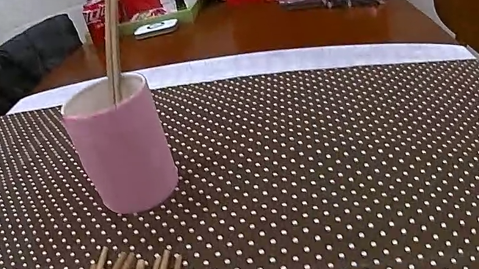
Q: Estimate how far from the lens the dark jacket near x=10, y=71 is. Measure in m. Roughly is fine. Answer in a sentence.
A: From where the picture was taken, the dark jacket near x=10, y=71 is about 0.75 m away.
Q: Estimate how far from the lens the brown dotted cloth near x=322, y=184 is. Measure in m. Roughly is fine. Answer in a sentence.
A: From where the picture was taken, the brown dotted cloth near x=322, y=184 is about 0.32 m away.
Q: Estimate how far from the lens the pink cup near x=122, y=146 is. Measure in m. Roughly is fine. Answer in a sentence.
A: From where the picture was taken, the pink cup near x=122, y=146 is about 0.30 m away.
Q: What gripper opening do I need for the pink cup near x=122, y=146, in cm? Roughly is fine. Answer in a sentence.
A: Width-wise, the pink cup near x=122, y=146 comes in at 8 cm.
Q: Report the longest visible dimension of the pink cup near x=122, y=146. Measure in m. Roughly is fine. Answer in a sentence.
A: The longest measurement of the pink cup near x=122, y=146 is around 0.13 m.
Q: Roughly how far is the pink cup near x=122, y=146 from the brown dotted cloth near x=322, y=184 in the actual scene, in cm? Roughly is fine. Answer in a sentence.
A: The direct distance between the pink cup near x=122, y=146 and the brown dotted cloth near x=322, y=184 works out to 17 cm.
